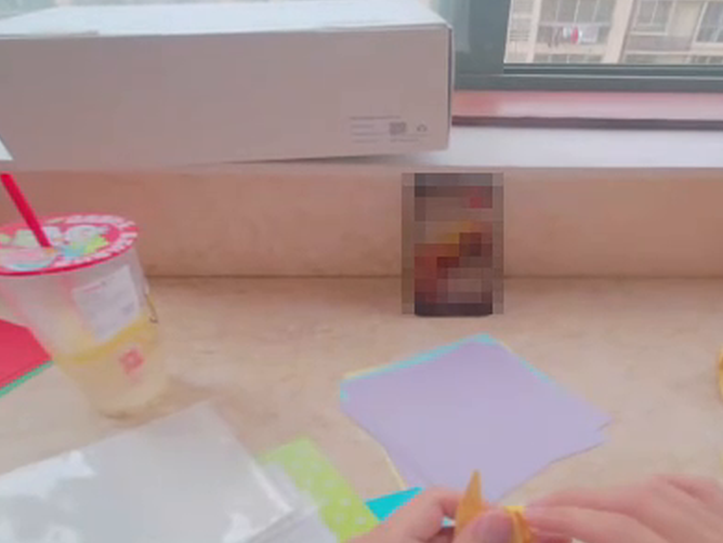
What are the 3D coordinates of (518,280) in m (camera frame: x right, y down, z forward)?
(0.170, 0.013, 0.612)

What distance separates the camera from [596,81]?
0.71 m

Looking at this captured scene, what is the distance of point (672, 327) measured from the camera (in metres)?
0.52

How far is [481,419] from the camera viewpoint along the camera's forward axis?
1.383 feet

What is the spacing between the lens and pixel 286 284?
2.031ft

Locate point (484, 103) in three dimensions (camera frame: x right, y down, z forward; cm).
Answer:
(15.6, -27.7, 72.0)

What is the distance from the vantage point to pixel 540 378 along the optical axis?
45.8 cm

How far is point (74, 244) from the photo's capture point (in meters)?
0.37

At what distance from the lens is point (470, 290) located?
1.734 ft

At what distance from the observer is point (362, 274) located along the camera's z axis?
24.74 inches

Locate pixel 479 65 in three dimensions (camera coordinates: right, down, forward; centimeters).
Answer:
(14.4, -32.6, 69.2)

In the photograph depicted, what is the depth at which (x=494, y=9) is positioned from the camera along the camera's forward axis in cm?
64.3
